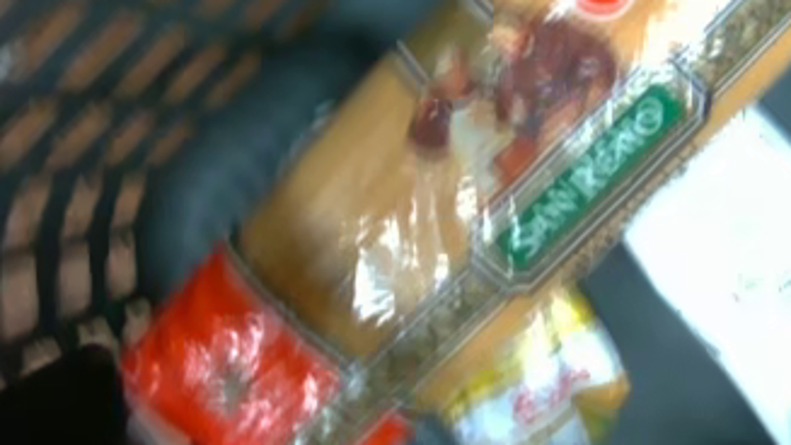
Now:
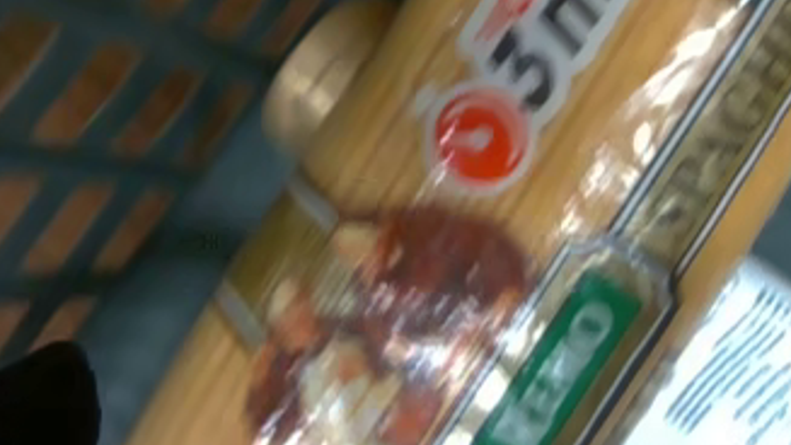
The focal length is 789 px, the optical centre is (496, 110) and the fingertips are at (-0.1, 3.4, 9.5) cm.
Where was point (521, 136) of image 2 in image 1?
out of view
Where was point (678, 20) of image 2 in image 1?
out of view
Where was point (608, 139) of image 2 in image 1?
out of view
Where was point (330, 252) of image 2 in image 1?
[484, 40]
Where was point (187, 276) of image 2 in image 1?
[327, 59]
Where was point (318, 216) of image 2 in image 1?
[479, 14]
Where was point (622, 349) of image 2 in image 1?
[665, 140]
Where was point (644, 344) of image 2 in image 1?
[680, 142]
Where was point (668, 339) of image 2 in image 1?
[696, 142]
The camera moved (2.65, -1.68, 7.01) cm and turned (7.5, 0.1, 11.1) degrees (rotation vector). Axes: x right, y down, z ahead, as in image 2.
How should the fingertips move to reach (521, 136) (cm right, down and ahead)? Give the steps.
In image 1: out of view, so can't triangulate
Estimated depth ≈ 14.4 cm
Right of the camera = (x - centre x) × depth / focal length = (521 - 496) × 14.4 / 789 = 0.5 cm
Down from the camera = (y - centre y) × depth / focal length = (136 - 110) × 14.4 / 789 = 0.5 cm
Offset = (right, down, depth) - fingertips = (0.5, 0.5, 14.4) - (-0.1, 3.4, 9.5) = (0.6, -2.9, 4.9) cm
Between the fingers? no
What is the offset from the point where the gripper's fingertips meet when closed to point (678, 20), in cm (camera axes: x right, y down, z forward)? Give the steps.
In image 1: out of view, so can't triangulate
Estimated depth ≈ 14.2 cm
Right of the camera = (x - centre x) × depth / focal length = (678 - 496) × 14.2 / 789 = 3.3 cm
Down from the camera = (y - centre y) × depth / focal length = (20 - 110) × 14.2 / 789 = -1.6 cm
Offset = (right, down, depth) - fingertips = (3.3, -1.6, 14.2) - (-0.1, 3.4, 9.5) = (3.4, -5.0, 4.7) cm
Between the fingers? no
